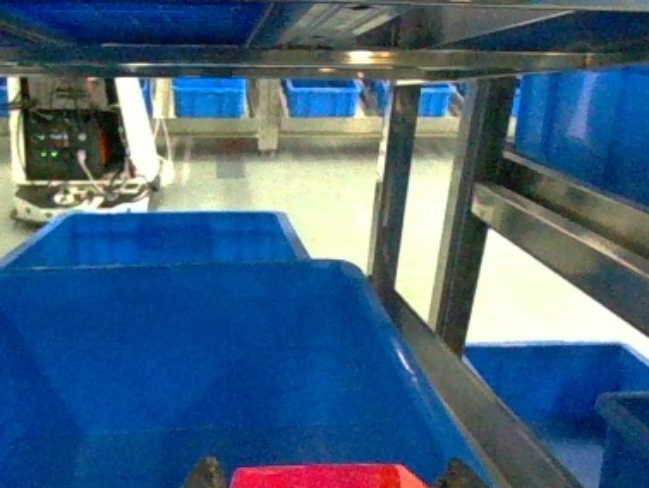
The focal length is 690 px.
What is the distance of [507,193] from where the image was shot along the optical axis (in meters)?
0.940

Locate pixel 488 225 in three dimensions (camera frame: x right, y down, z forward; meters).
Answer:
(0.231, -0.023, 1.020)

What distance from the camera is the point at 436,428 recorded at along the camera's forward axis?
36.9cm

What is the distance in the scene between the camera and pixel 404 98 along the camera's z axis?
38.96 inches

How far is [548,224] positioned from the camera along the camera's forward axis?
813 mm

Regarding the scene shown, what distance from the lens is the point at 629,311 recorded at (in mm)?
649

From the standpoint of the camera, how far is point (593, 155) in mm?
846

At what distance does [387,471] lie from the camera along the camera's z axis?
9.8 cm

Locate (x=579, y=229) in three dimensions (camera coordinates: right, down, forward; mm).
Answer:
(271, -14, 773)

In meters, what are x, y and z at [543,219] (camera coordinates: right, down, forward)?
(0.249, -0.026, 0.825)

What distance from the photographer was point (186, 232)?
105.9 cm

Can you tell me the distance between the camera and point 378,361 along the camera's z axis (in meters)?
0.484

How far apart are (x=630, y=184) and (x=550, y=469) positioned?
1.151ft
